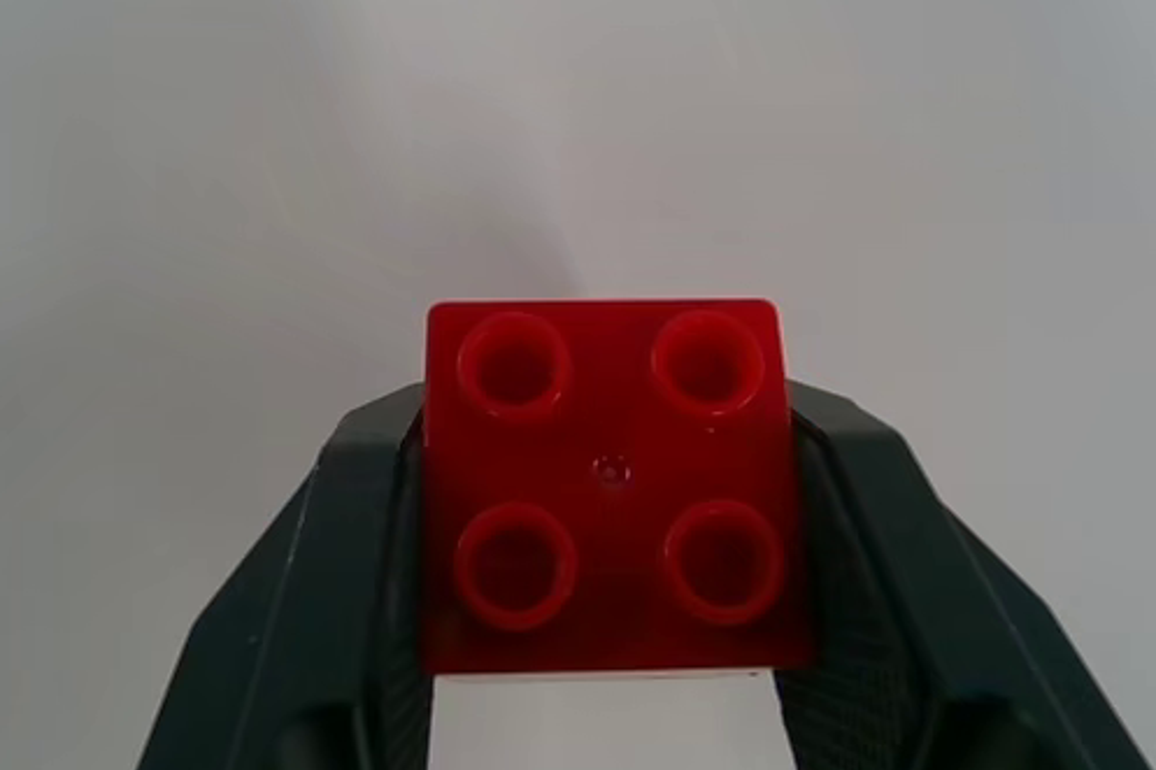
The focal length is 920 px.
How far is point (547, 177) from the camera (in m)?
0.157
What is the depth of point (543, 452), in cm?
7.8
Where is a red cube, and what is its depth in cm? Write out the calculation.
Pixel: (610, 473)
Opposite edges: (427, 488), (796, 484)
Span in pixels = sqrt((796 - 427)^2 + (488 - 484)^2) = 369 px
Actual span ≈ 3.1 cm
Distance from the camera = focal length * actual span / span in pixels = 920 * 3.1 / 369 = 7.7 cm
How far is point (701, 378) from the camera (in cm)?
8.2
